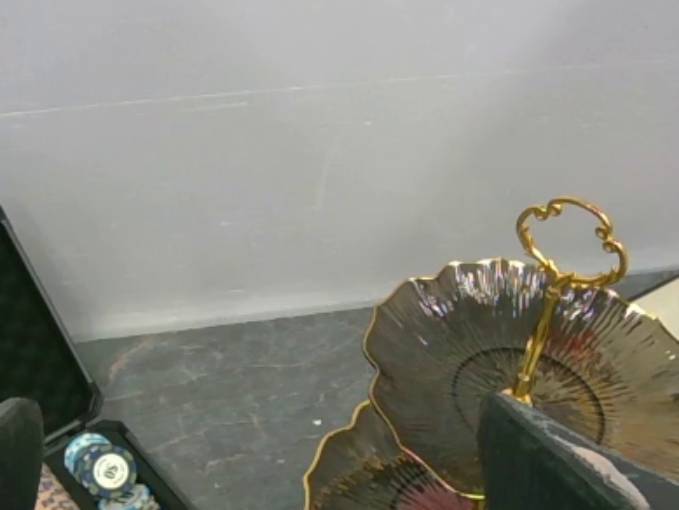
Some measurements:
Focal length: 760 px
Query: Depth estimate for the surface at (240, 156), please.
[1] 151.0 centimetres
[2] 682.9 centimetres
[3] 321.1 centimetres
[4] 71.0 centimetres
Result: 4
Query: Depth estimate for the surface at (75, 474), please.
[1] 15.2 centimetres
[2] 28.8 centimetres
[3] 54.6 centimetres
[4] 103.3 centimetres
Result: 3
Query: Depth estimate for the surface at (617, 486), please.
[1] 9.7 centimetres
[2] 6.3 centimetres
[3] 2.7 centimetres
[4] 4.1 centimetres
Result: 1
